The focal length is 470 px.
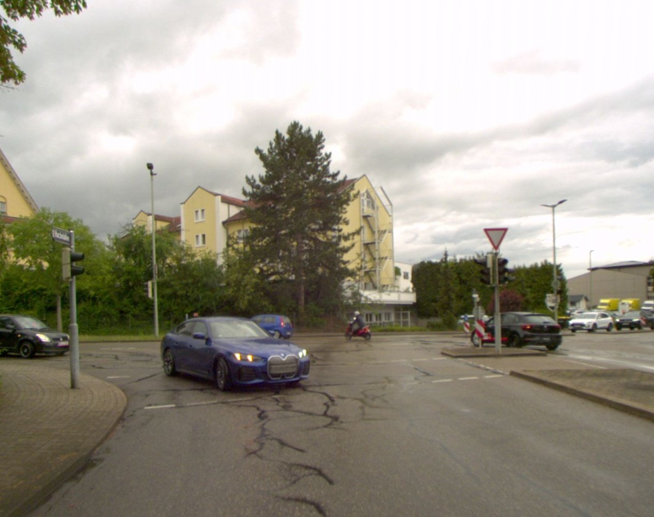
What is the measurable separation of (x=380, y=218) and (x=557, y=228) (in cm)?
2763

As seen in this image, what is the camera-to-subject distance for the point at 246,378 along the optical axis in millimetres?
8626

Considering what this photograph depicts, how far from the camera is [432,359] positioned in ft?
48.9

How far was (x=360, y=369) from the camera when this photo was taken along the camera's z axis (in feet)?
41.8

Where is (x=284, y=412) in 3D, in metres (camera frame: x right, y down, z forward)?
(-0.73, 2.55, 7.58)

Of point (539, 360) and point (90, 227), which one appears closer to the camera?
point (539, 360)

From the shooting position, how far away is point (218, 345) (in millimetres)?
9708

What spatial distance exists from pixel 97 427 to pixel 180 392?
326 centimetres

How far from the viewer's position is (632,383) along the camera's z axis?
30.5 feet

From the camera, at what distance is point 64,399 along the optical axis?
831 centimetres

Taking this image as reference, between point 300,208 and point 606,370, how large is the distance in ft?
84.6

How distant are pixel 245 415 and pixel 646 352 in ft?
51.4

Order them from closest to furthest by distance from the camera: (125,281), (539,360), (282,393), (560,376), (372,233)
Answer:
(282,393)
(560,376)
(539,360)
(125,281)
(372,233)

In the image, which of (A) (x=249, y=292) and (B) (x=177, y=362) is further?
(A) (x=249, y=292)

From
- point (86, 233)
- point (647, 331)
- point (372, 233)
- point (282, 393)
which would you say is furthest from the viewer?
point (372, 233)

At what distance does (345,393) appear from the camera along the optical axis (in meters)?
9.07

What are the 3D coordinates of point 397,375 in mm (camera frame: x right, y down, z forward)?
(1692, 2871, 11396)

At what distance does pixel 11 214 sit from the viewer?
47.5 m

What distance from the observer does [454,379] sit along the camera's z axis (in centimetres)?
1067

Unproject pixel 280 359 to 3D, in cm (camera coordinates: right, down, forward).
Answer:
(-94, 198, 907)

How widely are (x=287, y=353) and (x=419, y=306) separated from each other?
5603 cm

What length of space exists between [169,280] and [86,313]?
6.46 meters
